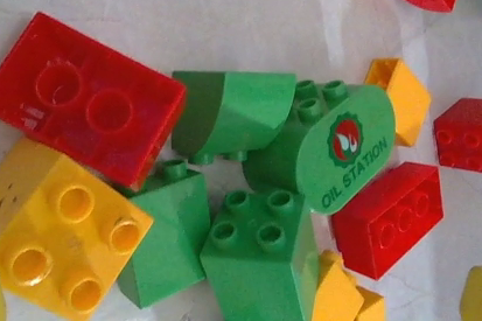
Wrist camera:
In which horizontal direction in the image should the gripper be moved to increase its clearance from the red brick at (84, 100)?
right
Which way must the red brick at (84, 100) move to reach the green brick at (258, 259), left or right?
right
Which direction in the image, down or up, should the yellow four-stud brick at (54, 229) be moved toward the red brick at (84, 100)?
up
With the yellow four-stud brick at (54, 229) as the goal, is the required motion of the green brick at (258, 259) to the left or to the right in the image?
left
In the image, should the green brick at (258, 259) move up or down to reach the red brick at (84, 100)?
up
